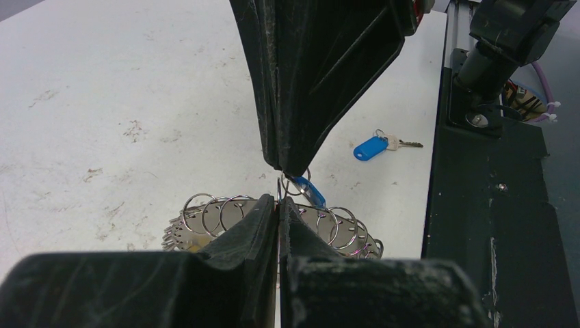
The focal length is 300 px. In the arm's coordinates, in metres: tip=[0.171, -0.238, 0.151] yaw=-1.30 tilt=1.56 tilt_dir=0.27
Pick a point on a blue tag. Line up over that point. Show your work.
Blue tag: pixel (375, 145)
Going straight down, the gripper lands at: (278, 201)
Gap right in the image ≈ 0.120 m
Gap up in the image ≈ 0.168 m
Image right, in the arm's axes = (cos(yaw), sin(yaw)) = (cos(-1.30), sin(-1.30)) = (0.267, -0.964)
Image up, in the arm's axes = (-sin(yaw), cos(yaw)) = (0.964, 0.267)
Move = gap right × image right + gap up × image up = 0.120 × (0.267, -0.964) + 0.168 × (0.964, 0.267) = (0.194, -0.071) m
Goal = tip + move = (0.171, -0.238) + (0.194, -0.071) = (0.365, -0.309) m
Distance to move = √(0.194² + (-0.071)²) = 0.207 m
Lined up before moving (within 0.02 m)? 0.207 ≥ 0.02, so no
